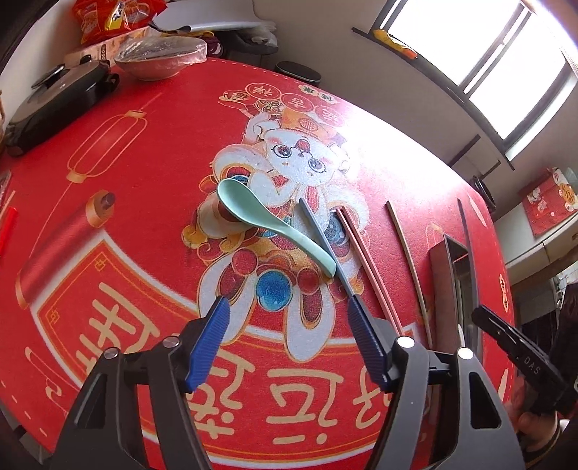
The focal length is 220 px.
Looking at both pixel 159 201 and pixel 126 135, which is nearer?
pixel 159 201

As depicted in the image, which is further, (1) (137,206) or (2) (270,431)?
(1) (137,206)

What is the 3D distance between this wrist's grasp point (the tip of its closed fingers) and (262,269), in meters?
0.079

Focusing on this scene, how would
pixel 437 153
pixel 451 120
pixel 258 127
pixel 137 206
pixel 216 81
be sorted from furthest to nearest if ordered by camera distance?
1. pixel 437 153
2. pixel 451 120
3. pixel 216 81
4. pixel 258 127
5. pixel 137 206

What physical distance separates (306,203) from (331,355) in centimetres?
16.6

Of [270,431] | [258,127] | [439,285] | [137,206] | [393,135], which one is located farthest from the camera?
[393,135]

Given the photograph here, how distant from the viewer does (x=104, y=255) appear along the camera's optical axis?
15.6 cm

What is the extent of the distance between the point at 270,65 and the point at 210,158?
3.458 ft

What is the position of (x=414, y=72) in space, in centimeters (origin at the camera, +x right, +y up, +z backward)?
(67.8, 89.4, -78.2)

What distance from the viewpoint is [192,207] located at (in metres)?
0.211

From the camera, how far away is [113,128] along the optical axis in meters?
0.220

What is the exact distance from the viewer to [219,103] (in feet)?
1.011

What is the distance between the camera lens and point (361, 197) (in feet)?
0.993

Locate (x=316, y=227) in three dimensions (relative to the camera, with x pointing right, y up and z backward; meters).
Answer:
(0.032, 0.014, -0.243)

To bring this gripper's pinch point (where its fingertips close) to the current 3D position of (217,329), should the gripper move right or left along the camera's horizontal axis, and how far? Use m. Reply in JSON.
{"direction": "left", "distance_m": 0.033}

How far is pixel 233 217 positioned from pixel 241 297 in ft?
0.267

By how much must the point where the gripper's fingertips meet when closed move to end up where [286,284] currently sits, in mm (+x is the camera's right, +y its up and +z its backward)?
(-1, -7, -76)

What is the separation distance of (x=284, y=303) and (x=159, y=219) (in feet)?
0.480

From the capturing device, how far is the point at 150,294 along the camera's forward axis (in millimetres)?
160

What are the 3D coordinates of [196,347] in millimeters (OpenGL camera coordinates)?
(-35, -41, -73)

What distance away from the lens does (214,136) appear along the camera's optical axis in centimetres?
26.7

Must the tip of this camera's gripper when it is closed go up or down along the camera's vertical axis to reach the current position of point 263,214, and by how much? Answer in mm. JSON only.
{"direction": "up", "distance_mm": 60}

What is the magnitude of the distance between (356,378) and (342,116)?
0.465 meters

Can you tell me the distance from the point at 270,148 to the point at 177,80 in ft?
0.896

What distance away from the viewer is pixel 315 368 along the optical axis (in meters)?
0.177

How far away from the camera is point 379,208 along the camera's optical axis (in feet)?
1.003

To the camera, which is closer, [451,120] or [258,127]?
[258,127]
